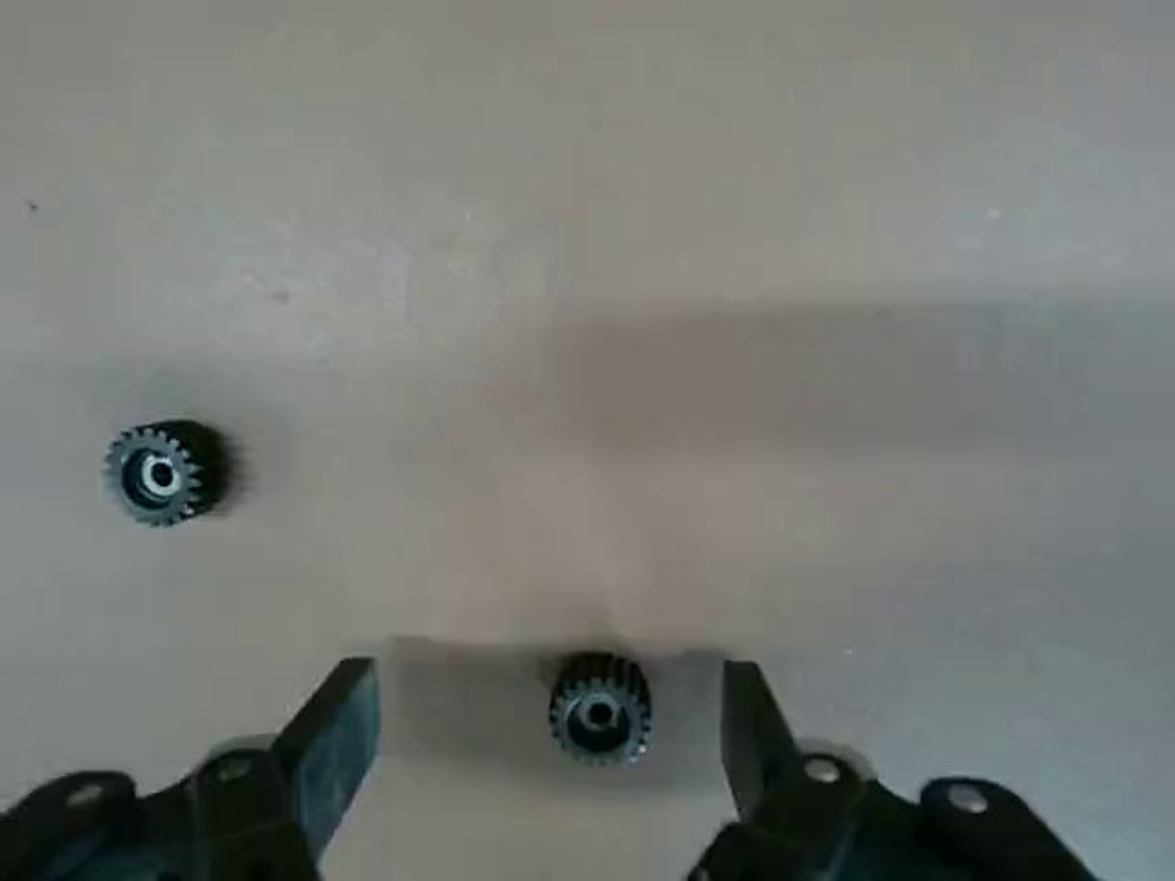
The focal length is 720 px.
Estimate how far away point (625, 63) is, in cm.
13.6
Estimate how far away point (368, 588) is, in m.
0.16
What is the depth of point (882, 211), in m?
0.14
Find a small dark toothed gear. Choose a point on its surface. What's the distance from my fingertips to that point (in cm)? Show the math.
Where the fingertips would meet: pixel (553, 681), depth ~ 15.6 cm
Small dark toothed gear: pixel (601, 702), depth ~ 15.1 cm
Forward = object depth - fingertip depth = 15.1 - 15.6 = -0.5 cm
Right of the fingertips ~ 1.0 cm
Down from the fingertips ~ 0.3 cm
Distance = sqrt(forward**2 + right**2 + down**2) = sqrt((-0.5)**2 + 1.0**2 + 0.3**2) = 1.2 cm
